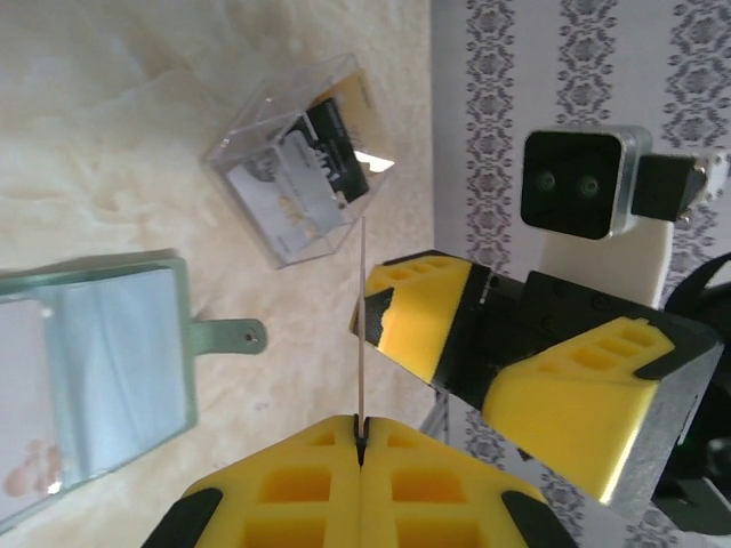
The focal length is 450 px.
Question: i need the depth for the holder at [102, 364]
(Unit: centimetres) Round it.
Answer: 21

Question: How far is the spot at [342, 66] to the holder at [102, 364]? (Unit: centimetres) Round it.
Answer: 23

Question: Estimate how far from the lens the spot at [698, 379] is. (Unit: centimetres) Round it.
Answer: 13

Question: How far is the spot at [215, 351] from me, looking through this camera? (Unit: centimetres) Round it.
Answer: 28

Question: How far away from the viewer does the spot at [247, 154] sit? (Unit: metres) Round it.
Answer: 0.28

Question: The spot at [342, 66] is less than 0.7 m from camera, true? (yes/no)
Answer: yes

